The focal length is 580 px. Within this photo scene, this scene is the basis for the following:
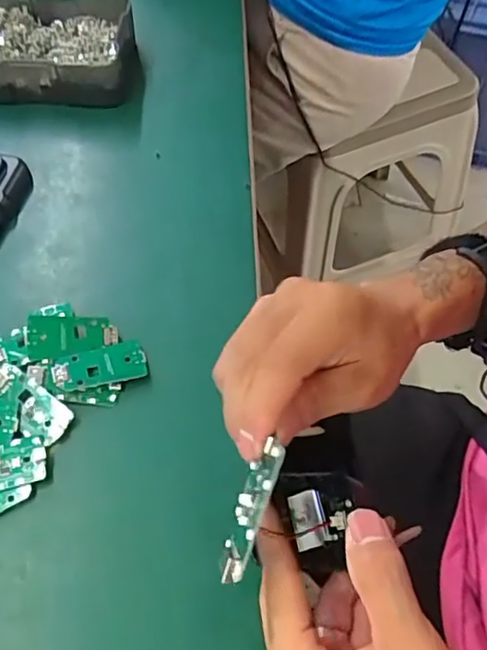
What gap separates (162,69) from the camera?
602mm

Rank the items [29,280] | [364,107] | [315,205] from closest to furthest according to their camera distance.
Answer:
[29,280], [364,107], [315,205]

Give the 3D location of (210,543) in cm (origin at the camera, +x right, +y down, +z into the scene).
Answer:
(-2.0, 13.2, 34.5)

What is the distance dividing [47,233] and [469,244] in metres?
0.33

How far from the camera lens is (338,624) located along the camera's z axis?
27.5 cm

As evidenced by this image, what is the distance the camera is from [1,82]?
546mm

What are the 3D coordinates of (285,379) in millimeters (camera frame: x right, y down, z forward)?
(17, 23, 242)

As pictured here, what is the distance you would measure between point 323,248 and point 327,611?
85.0 cm

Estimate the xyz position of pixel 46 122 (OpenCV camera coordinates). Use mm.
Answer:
(-191, -195, 554)

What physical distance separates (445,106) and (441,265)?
2.271 ft

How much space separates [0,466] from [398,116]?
0.80 m

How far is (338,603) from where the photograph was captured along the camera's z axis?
28.0 cm

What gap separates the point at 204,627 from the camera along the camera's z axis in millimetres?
330

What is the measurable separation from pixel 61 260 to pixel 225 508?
0.800 feet

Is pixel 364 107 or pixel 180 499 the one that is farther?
pixel 364 107

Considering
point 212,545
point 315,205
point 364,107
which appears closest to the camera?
point 212,545

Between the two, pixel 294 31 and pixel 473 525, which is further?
pixel 294 31

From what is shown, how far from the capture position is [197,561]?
0.34 metres

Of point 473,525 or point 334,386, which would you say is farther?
point 473,525

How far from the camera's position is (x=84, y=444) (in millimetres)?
380

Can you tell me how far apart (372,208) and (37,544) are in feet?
4.04

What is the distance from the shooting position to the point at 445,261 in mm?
363

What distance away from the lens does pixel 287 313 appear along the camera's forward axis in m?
0.26
